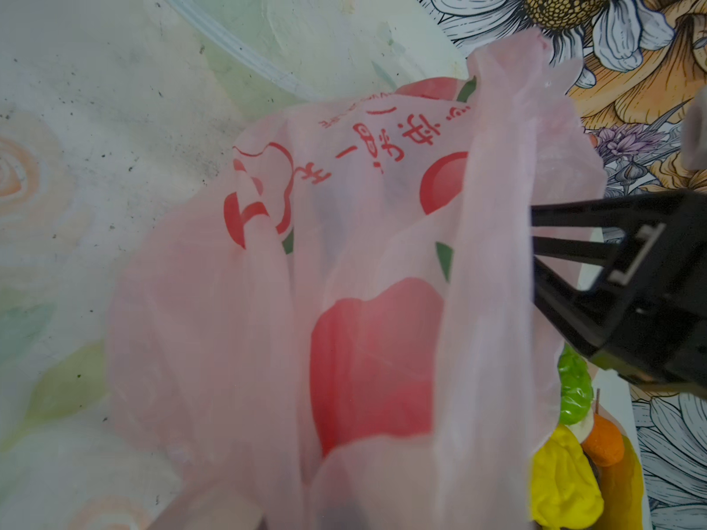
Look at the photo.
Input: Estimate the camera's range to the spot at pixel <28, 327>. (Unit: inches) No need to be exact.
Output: 5 in
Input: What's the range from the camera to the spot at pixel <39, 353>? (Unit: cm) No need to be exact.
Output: 12 cm
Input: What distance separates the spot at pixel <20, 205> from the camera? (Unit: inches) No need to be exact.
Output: 5 in
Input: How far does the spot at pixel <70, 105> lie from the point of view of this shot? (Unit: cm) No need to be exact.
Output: 15 cm
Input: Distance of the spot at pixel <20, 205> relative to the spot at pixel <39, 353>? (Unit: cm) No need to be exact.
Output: 7 cm
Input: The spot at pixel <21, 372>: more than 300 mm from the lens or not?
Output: Nope
